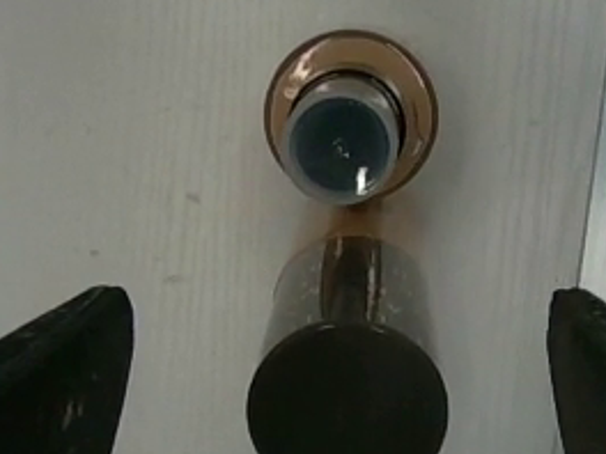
From the lens, point 563,154 is about 23.4 cm away.
Looking through the camera, point 352,368 is about 13.1 cm away.
The z-distance from the camera to point 251,368 is 25.5 cm.
